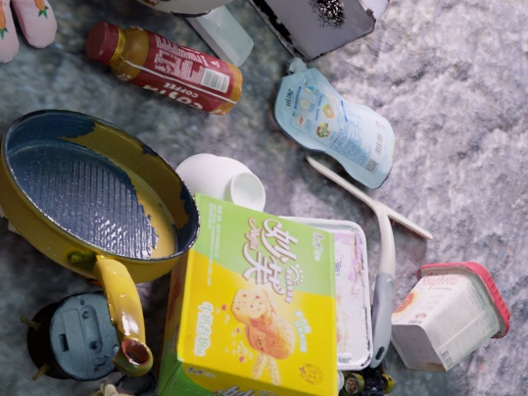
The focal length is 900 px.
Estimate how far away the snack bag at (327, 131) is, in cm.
112.4
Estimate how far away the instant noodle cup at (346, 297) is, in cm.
102.9
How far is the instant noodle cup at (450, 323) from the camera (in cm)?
115.7
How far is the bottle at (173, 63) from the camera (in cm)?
95.1
